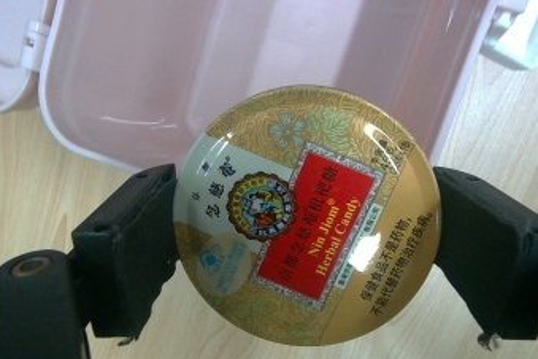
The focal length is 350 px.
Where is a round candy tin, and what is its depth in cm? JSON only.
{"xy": [308, 200], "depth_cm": 8.6}
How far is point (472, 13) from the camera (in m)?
0.118
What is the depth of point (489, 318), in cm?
7.3
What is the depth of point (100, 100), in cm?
16.7
